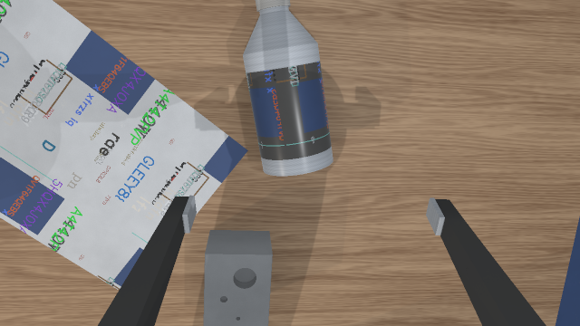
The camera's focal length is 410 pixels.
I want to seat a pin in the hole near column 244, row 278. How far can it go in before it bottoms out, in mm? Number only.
12
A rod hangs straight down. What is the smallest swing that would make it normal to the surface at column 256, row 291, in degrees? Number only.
0
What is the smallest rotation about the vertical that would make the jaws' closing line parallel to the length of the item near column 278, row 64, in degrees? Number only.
80
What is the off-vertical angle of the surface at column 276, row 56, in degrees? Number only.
79
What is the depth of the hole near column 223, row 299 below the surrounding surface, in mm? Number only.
5
